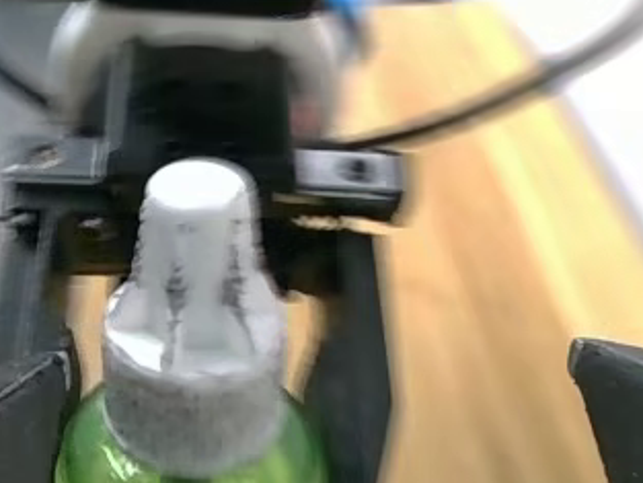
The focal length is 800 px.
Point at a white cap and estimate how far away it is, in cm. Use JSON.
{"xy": [198, 321], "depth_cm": 10.0}
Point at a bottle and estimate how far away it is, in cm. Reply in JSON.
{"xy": [194, 473], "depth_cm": 10.7}
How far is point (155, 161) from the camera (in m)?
0.145
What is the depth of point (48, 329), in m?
0.141
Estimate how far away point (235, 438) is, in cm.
10.6
